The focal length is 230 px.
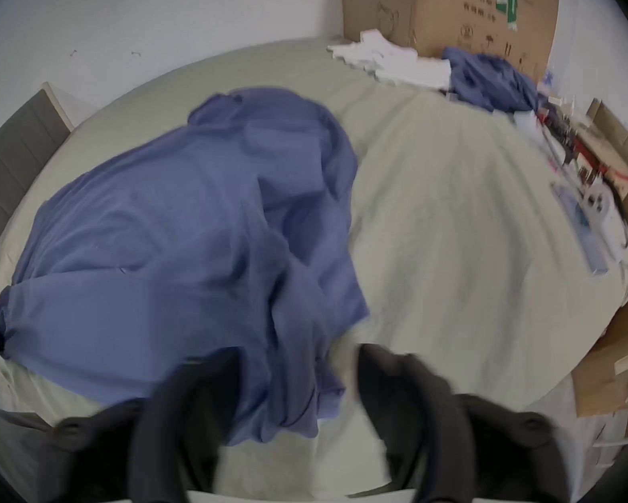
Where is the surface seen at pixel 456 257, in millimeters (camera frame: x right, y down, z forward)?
(118, 5, 165)

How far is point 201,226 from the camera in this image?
22.2 centimetres

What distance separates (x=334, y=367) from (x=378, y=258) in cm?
8.5

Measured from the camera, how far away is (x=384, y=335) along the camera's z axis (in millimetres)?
141

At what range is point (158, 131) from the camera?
12.03 inches

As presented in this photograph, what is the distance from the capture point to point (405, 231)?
178 millimetres

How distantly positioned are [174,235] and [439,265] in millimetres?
254

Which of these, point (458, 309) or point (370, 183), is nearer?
point (458, 309)

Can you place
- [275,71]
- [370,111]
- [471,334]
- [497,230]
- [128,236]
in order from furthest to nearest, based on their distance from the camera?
[275,71]
[370,111]
[128,236]
[497,230]
[471,334]

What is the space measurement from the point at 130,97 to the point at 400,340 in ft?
3.61

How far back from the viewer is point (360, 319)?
0.15 metres

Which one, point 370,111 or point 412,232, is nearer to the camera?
point 412,232

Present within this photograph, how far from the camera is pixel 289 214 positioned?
8.29 inches

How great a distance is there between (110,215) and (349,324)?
1.089 feet

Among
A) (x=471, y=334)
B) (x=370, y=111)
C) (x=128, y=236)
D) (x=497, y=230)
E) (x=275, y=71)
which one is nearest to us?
(x=471, y=334)

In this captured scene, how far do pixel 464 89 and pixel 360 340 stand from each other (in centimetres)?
48.5

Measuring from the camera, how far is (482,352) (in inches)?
5.03

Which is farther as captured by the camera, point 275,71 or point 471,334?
point 275,71

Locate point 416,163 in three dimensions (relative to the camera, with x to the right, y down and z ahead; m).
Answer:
(0.112, -0.094, 0.218)

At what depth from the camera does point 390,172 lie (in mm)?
212

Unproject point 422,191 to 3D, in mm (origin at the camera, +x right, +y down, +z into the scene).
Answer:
(105, -57, 199)

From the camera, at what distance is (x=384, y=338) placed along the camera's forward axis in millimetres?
140

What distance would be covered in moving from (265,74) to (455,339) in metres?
0.56
